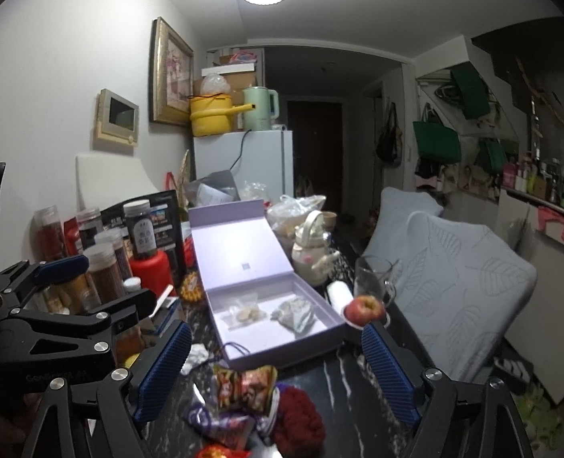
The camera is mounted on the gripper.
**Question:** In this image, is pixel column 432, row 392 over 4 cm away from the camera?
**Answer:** Yes.

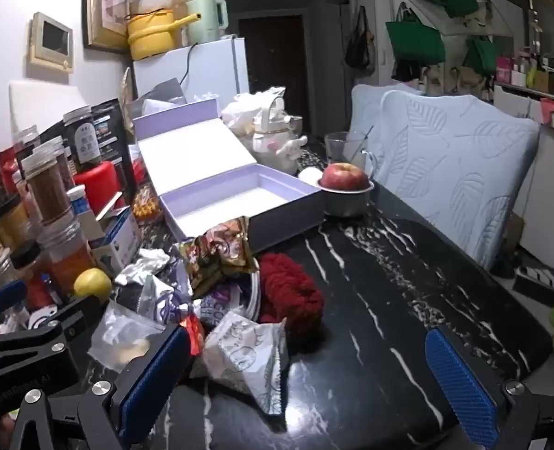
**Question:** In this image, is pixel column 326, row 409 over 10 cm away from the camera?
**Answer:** Yes.

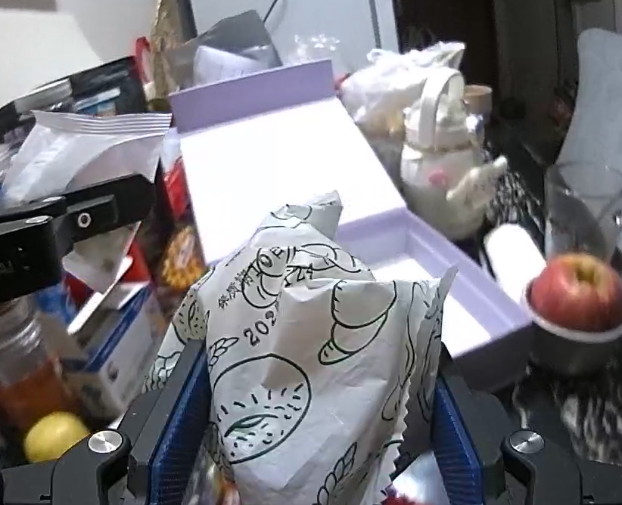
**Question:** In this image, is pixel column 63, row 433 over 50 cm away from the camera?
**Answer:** No.

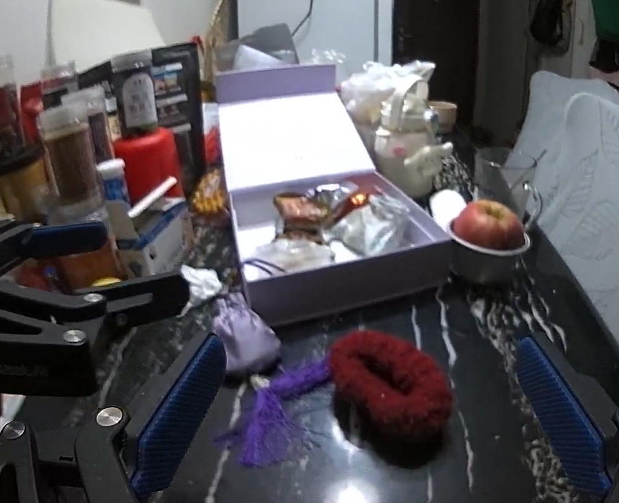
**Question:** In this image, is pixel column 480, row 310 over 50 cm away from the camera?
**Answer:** No.

